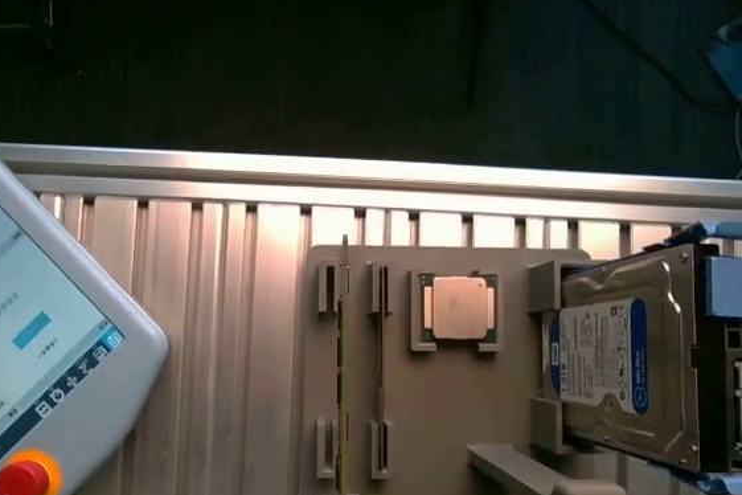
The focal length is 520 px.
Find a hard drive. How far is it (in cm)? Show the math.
Pixel: (640, 363)
Edge pixels: (642, 253), (642, 457)
Size in the image = 457 - 253 = 204 px
True size ≈ 10.3 cm
Distance = focal length · true size / size in the image = 520 · 10.3 / 204 = 26.3 cm
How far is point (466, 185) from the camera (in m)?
0.39
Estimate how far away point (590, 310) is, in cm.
30.6
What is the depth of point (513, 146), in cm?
129.1
